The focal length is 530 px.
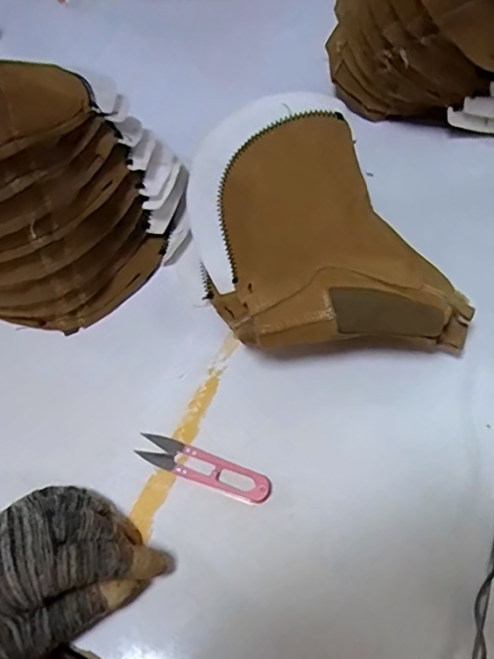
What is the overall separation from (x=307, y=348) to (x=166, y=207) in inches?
7.17

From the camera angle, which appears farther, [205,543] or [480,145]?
[480,145]

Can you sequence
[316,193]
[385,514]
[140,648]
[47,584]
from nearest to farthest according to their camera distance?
1. [47,584]
2. [140,648]
3. [385,514]
4. [316,193]

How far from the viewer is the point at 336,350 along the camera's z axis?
42.5cm

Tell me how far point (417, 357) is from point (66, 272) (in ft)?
0.941

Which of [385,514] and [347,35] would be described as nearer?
[385,514]

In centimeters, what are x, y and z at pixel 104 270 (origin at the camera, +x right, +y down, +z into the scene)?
(-12.3, -5.1, 45.5)

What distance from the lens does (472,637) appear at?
0.315 metres

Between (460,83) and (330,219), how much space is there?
0.212 meters

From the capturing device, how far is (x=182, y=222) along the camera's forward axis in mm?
495

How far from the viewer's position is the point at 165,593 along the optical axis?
0.344 m

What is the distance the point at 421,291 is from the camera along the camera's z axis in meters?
0.396

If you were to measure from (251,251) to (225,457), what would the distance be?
0.167 meters

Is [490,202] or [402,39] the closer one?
[402,39]

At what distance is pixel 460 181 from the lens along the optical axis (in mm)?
586

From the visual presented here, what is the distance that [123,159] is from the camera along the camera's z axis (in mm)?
439

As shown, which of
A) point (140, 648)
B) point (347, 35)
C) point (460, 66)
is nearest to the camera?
point (140, 648)

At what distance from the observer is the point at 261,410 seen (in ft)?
1.331

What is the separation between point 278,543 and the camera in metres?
0.360

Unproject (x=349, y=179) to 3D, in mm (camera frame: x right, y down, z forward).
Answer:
(83, -122, 426)

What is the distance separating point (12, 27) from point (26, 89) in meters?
0.574

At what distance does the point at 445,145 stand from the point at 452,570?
43.4 centimetres

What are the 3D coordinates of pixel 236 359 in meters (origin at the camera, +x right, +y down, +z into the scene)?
(-0.009, 0.025, 0.431)
